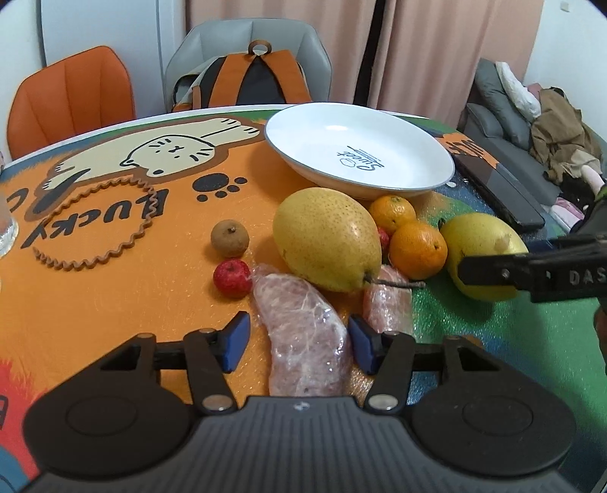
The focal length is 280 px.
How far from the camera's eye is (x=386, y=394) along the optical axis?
63 millimetres

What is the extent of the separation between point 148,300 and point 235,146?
22.3 cm

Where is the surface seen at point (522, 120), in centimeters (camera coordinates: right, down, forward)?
(155.0, -93.1, 134.8)

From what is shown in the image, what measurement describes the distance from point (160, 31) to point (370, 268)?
3.473 ft

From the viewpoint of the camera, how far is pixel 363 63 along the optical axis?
136.2 centimetres

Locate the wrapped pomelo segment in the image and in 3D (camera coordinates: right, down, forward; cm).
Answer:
(304, 334), at (0.2, 4.4, 14.8)

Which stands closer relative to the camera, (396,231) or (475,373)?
(475,373)

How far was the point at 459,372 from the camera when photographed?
0.067 metres

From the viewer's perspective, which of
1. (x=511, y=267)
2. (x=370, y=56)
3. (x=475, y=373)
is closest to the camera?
(x=475, y=373)

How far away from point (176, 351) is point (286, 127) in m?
0.275

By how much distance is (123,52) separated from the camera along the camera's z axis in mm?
648

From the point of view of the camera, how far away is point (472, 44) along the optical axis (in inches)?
48.70

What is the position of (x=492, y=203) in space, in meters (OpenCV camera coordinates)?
(0.238, -0.061, 0.287)

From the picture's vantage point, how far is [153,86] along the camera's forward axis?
784 millimetres

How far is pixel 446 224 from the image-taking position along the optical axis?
19.5cm

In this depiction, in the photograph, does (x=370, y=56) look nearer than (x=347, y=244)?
No

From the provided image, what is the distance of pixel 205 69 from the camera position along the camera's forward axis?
2.004 ft

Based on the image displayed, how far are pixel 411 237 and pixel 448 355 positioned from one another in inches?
4.52
